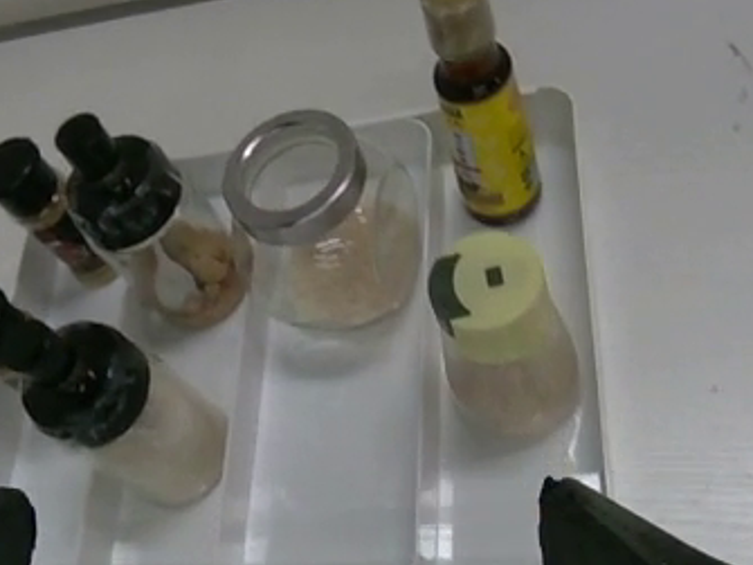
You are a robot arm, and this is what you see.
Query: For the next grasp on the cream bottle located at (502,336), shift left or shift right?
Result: Right.
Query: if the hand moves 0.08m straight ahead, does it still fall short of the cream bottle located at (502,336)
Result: Yes.
